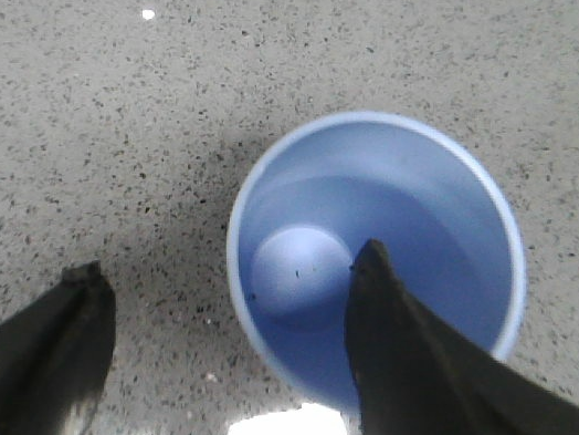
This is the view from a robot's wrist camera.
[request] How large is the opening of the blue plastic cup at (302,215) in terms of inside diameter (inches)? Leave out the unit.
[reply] 2.8
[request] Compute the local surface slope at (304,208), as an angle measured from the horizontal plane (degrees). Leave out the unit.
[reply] 83
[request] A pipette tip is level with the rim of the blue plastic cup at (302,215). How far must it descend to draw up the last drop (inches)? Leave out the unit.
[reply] 4.2
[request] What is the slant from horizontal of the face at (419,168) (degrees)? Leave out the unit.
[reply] 88
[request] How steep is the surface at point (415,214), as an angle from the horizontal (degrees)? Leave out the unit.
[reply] 84
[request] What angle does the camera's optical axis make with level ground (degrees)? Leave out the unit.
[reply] 76
